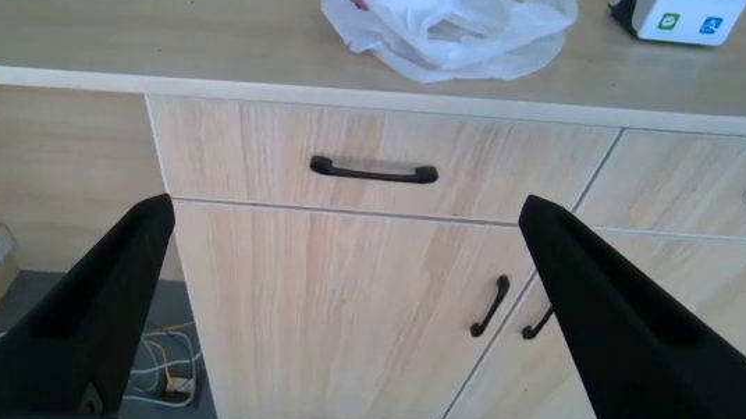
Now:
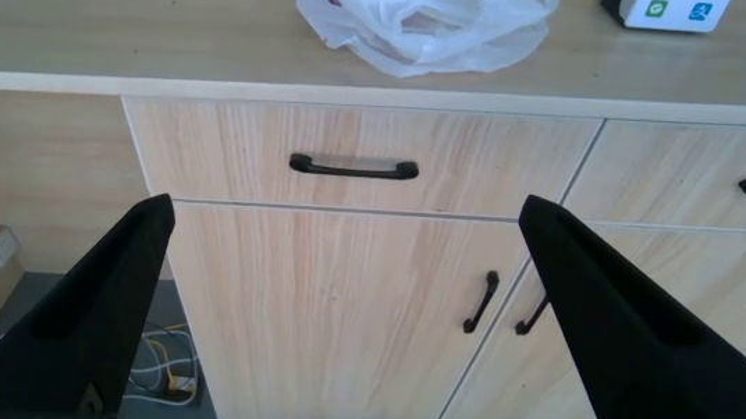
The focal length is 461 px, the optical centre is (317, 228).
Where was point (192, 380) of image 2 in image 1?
[191, 381]
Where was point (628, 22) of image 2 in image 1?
[641, 34]
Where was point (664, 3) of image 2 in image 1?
[676, 16]
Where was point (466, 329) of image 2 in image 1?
[474, 332]
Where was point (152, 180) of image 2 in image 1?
[170, 180]
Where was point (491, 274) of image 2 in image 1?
[502, 279]
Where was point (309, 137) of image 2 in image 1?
[331, 139]
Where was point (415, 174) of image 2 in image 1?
[434, 179]
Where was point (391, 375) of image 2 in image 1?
[396, 377]
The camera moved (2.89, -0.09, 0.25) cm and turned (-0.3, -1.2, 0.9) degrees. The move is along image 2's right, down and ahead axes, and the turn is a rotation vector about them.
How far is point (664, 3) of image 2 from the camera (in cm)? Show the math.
Match in image 1: (676, 16)
Lens distortion: small
Without the rotation = (676, 16) rotated by (0.3, 1.2, -0.9) degrees = (689, 4)
Shift in x = 689 - 664 = 25 px
Pixels from centre = 689 - 317 = 372 px
Depth = (focal length * move right - pixels from centre * move ahead) / shift = (461 * 2.89 - 372 * 0.25) / 25 = (1332.29 - 93) / 25 = 1239.29 / 25 = 49.6 cm
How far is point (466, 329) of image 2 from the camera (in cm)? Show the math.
Match in image 1: (474, 332)
Lens distortion: small
Without the rotation = (474, 332) rotated by (0.3, 1.2, -0.9) degrees = (486, 328)
Shift in x = 486 - 466 = 20 px
Pixels from centre = 486 - 317 = 169 px
Depth = (focal length * move right - pixels from centre * move ahead) / shift = (461 * 2.89 - 169 * 0.25) / 20 = (1332.29 - 42.25) / 20 = 1290.04 / 20 = 64.5 cm
